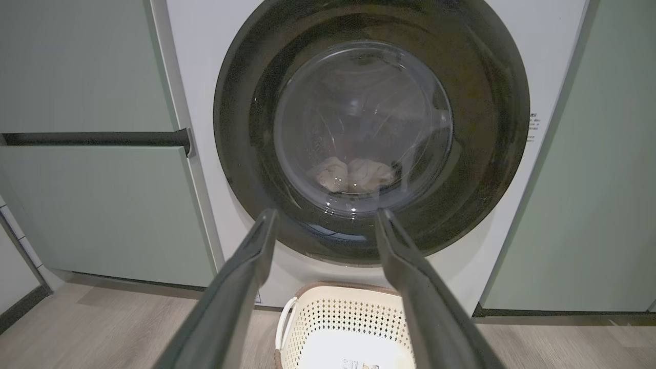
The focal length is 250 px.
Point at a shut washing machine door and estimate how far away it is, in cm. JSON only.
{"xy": [371, 139], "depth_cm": 43.1}
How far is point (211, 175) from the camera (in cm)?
47.8
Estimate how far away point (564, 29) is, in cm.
30.6
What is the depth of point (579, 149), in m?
0.38
